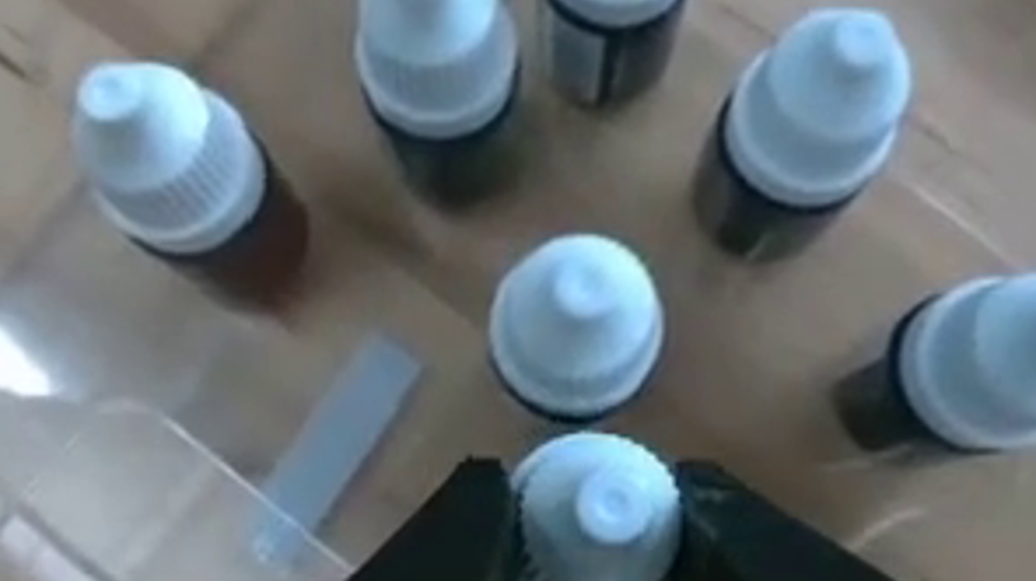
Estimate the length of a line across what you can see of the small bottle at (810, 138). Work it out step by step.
Physical span ≈ 1.9 cm
Opposite edges: (746, 74), (860, 188)
Apparent span = √((860 − 746)² + (188 − 74)²) = 161 px
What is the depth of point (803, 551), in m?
0.083
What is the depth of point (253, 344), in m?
0.155
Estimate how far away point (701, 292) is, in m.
0.155
